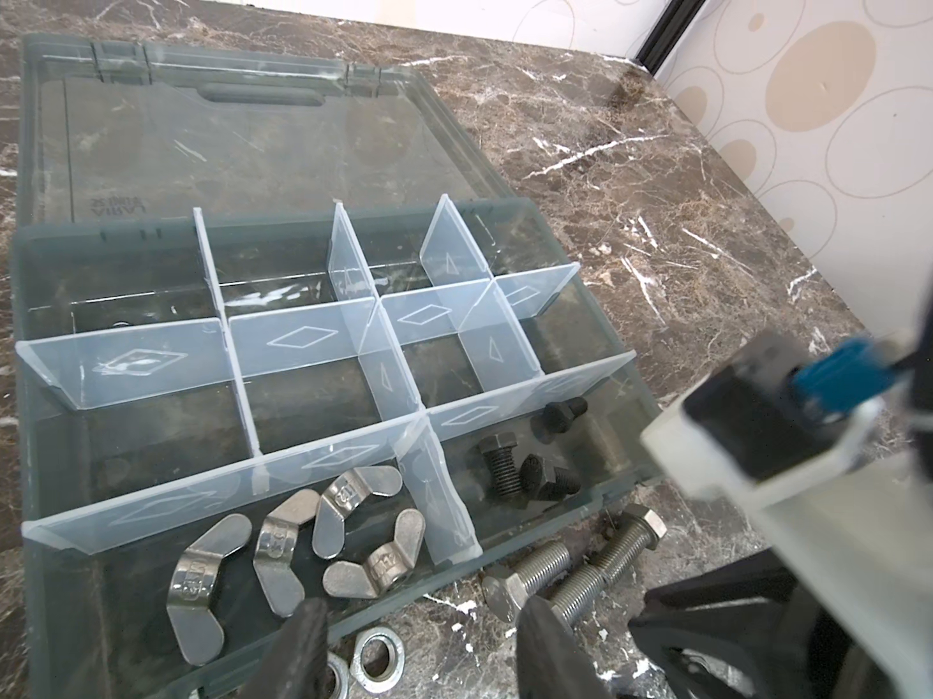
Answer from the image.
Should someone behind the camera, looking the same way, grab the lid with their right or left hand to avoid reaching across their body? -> Left
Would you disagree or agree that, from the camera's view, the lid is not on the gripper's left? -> Disagree
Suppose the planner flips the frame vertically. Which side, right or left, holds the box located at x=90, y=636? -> Left
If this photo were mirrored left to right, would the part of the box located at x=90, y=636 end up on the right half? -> Yes
